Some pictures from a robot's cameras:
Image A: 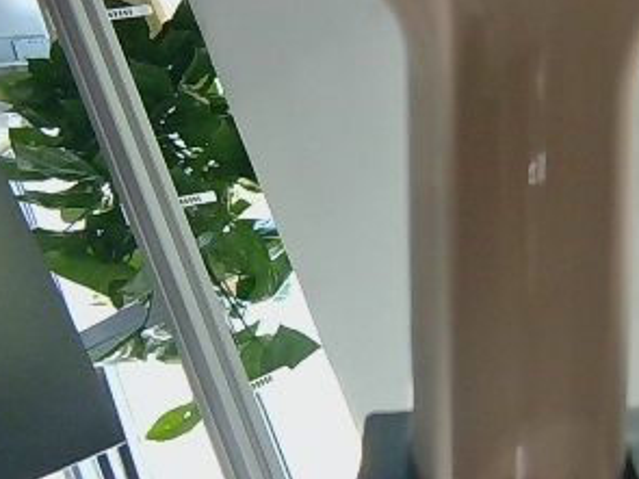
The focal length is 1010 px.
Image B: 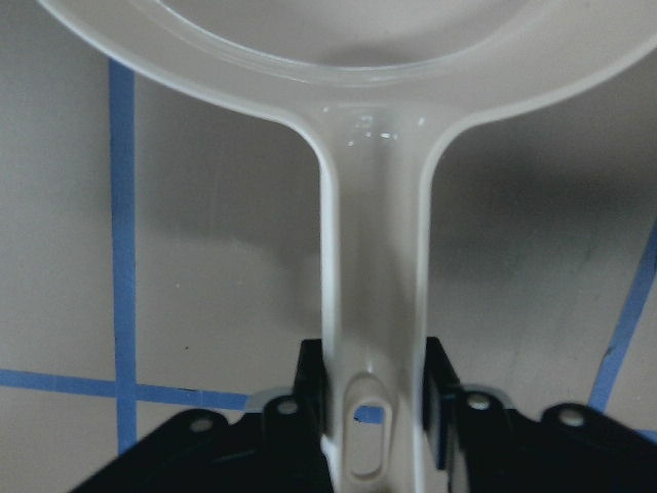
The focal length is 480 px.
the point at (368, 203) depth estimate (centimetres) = 14
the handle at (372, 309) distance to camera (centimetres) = 15
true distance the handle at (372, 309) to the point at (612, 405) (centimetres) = 18
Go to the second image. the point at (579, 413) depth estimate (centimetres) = 10
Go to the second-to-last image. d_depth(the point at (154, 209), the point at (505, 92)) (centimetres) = 64
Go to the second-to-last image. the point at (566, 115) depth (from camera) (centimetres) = 14
